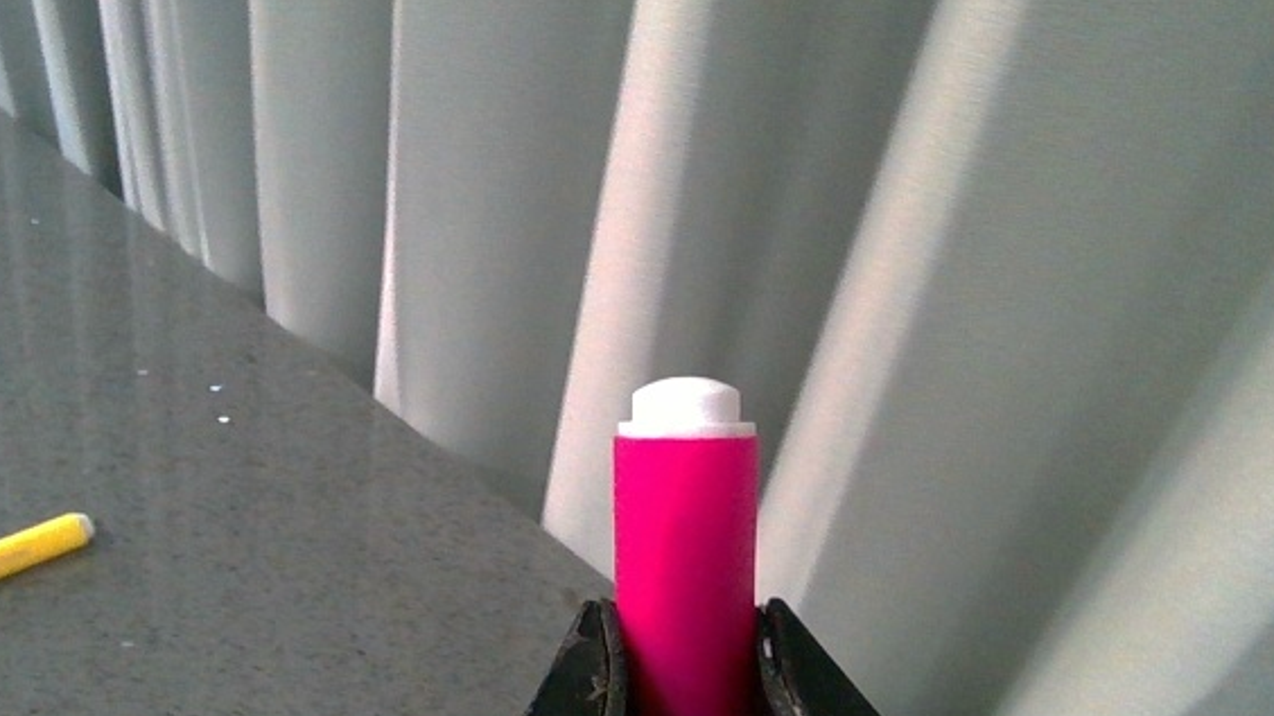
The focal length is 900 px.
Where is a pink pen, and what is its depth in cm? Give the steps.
Position in the image: (685, 459)
Opposite edges: (631, 668), (750, 672)
Size in the image = √((750 - 631)² + (672 - 668)²) = 119 px
True size ≈ 1.2 cm
Depth = focal length × true size / size in the image = 900 × 1.2 / 119 = 9.1 cm
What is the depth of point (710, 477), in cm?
8.8
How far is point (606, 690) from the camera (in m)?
0.081
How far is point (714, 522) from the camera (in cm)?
8.8
